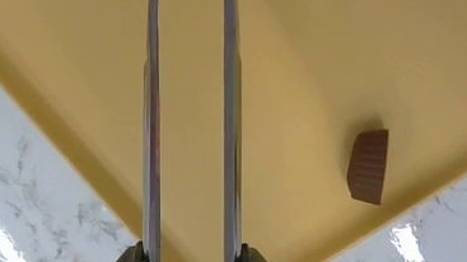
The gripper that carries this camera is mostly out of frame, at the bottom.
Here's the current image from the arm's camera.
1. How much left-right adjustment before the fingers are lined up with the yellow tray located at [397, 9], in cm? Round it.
right: 9
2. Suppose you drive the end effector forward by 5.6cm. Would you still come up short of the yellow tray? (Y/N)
Y
